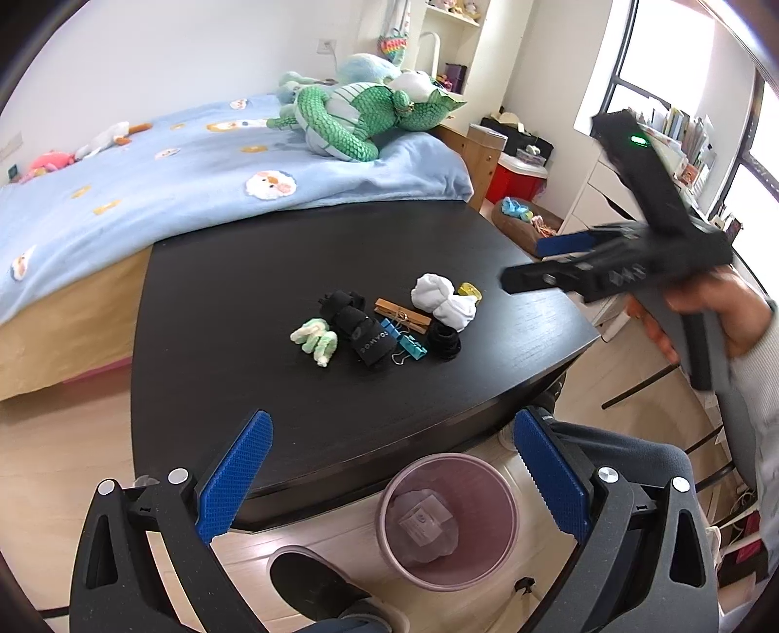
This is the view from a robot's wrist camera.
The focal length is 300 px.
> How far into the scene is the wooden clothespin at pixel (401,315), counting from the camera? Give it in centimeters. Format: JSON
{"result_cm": 31.5}
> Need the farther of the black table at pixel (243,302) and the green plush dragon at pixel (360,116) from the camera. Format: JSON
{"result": "green plush dragon"}
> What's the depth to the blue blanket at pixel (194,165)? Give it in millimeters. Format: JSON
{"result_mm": 484}
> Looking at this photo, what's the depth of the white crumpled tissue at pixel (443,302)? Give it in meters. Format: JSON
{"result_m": 0.313}
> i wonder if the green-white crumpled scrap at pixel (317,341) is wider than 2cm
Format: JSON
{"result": true}
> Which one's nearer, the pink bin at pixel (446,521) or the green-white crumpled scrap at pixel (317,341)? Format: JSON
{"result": "green-white crumpled scrap"}
